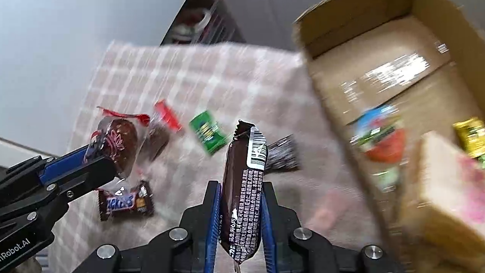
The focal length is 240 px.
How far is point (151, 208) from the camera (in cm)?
23.7
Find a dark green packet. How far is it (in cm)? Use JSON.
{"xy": [204, 124], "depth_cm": 24.0}
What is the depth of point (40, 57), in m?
0.267
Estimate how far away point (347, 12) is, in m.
0.181
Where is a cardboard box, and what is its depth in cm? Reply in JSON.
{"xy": [391, 39], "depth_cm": 19.3}
